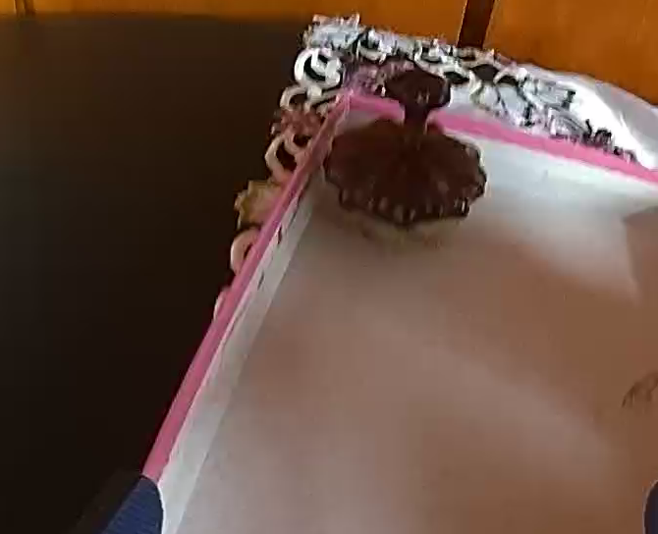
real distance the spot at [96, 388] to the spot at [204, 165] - 12.6 cm
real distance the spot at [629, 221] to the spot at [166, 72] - 27.7 cm
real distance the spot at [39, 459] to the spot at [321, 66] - 26.5 cm
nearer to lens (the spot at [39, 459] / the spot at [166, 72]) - The spot at [39, 459]
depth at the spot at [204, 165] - 28.0 cm
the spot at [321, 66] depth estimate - 34.6 cm
